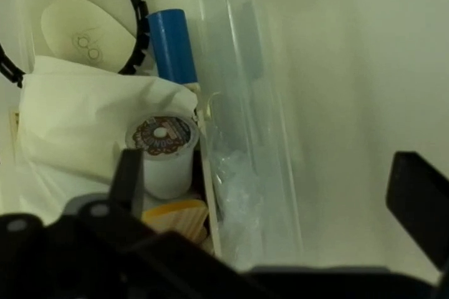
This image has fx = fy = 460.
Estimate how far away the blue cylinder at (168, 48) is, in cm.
35.1
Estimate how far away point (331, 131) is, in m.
0.38
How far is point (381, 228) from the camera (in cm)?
37.4
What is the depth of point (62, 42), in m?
0.37
